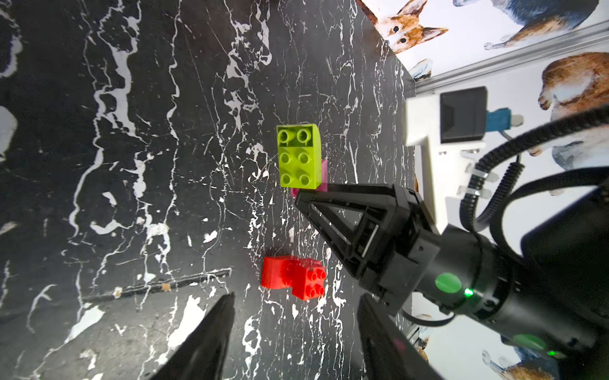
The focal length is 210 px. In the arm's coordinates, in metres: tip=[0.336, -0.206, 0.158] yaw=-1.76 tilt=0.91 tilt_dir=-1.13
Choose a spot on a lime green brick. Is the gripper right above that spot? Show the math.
Lime green brick: at (299, 141)
Spot straight below the gripper: (182, 247)
Gap right in the image ≈ 0.046 m
Gap up in the image ≈ 0.083 m
Image right, in the arm's axes = (cos(yaw), sin(yaw)) = (cos(-1.76), sin(-1.76)) = (-0.188, -0.982)
Image up, in the arm's axes = (-sin(yaw), cos(yaw)) = (0.982, -0.188)
Move = gap right × image right + gap up × image up = 0.046 × (-0.188, -0.982) + 0.083 × (0.982, -0.188) = (0.073, -0.061) m
Target = tip + move = (0.336, -0.206) + (0.073, -0.061) = (0.409, -0.267) m
Distance to move = √(0.073² + (-0.061)²) = 0.095 m
Lined up (within 0.02 m)? 0.095 ≥ 0.02, so no
